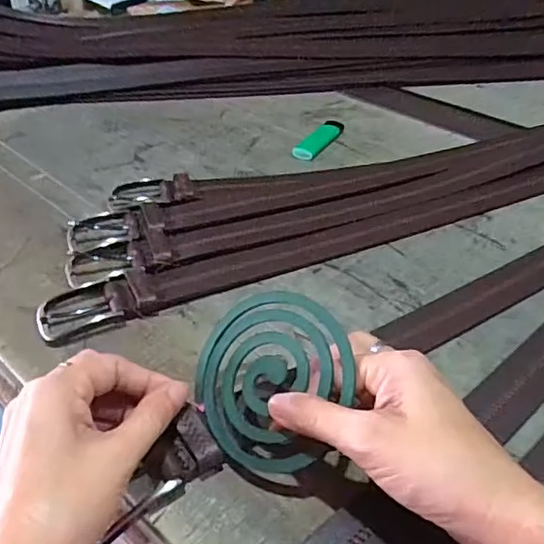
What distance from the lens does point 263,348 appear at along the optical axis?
0.314 meters

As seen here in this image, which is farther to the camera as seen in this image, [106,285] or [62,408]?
[106,285]

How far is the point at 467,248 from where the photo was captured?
0.470m

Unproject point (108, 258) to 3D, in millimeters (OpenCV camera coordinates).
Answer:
(-128, -11, 448)

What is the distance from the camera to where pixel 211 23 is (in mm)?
844

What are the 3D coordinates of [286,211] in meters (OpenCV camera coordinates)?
(0.013, -0.053, 0.505)

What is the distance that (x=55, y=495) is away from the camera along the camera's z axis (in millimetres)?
233

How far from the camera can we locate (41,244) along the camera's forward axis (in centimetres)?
46.6

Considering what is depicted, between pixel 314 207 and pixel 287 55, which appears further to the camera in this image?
pixel 287 55

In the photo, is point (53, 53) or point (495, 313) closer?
point (495, 313)

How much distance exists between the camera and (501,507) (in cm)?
22.4

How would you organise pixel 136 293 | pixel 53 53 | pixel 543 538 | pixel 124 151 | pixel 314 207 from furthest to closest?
pixel 53 53 > pixel 124 151 > pixel 314 207 > pixel 136 293 > pixel 543 538

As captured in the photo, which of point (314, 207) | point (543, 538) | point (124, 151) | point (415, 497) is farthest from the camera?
point (124, 151)

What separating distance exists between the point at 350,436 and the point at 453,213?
320 millimetres

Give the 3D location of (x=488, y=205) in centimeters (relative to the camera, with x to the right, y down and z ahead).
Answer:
(20.1, -6.2, 53.0)

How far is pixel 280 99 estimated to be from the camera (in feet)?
2.358

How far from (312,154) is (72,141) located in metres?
0.258

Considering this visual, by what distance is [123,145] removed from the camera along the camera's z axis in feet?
2.000

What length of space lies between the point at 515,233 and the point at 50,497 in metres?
0.413

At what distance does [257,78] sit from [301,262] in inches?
17.06

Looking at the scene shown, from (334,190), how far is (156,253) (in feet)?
0.620

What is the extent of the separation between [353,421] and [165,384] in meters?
0.108

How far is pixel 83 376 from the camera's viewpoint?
0.899ft
